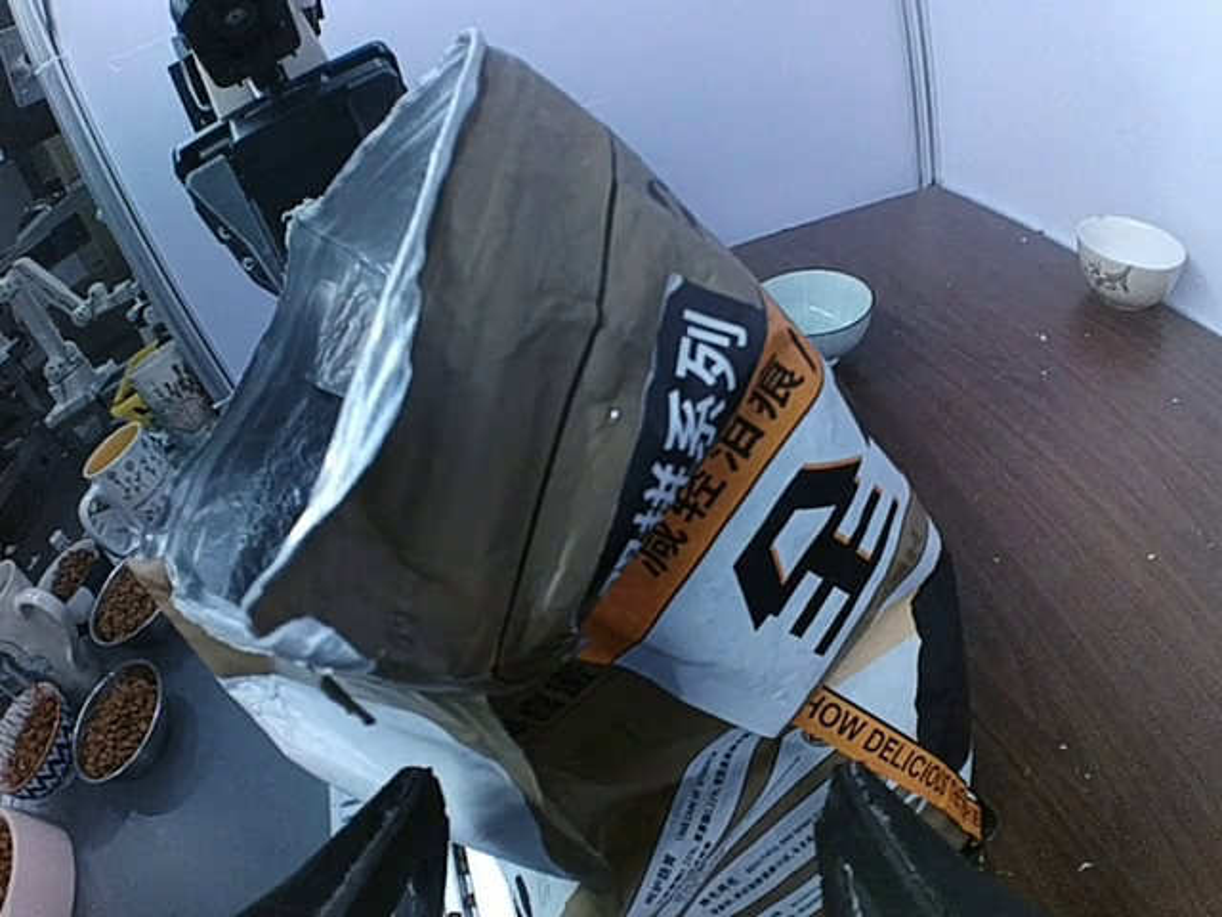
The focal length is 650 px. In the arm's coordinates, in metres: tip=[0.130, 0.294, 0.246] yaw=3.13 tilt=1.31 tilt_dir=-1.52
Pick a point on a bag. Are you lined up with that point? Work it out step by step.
Bag: pixel (531, 497)
Spot straight below the gripper: below the image
Error right in the image ≈ -0.004 m
Error up in the image ≈ 0.029 m
Image right, in the arm's axes = (cos(yaw), sin(yaw)) = (cos(3.13), sin(3.13)) = (-1.000, 0.012)
Image up, in the arm's axes = (-sin(yaw), cos(yaw)) = (-0.012, -1.000)
Move = error right × image right + error up × image up = -0.004 × (-1.000, 0.012) + 0.029 × (-0.012, -1.000) = (0.004, -0.029) m
Target = tip + move = (0.130, 0.294) + (0.004, -0.029) = (0.134, 0.265) m
Length of the move = √(0.004² + (-0.029)²) = 0.029 m
Lined up (within 0.02 m)? 0.029 ≥ 0.02, so no
